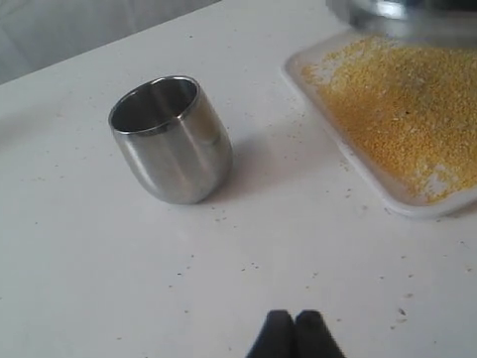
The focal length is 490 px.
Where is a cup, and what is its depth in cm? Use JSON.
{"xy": [168, 131], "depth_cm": 31.8}
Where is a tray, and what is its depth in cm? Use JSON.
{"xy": [398, 200], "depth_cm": 31.5}
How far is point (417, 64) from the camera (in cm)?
41.2
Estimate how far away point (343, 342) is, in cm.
25.9
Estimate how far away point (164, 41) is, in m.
0.609
